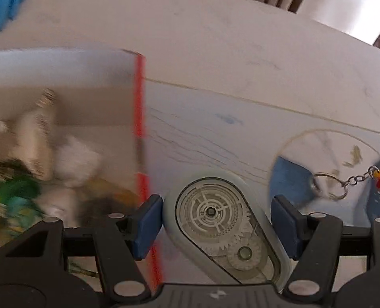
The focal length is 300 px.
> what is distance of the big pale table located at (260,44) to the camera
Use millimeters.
Close to 474 mm.
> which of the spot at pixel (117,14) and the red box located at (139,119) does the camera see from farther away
My answer is the spot at pixel (117,14).
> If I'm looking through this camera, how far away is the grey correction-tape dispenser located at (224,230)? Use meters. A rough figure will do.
The depth is 0.14 m.
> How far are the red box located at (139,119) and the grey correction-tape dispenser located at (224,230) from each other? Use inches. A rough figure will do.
Roughly 4 in in a straight line.
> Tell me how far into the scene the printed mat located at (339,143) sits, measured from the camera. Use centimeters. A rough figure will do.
About 39 cm from the camera.
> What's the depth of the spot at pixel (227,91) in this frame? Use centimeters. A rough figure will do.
It's 40 cm away.
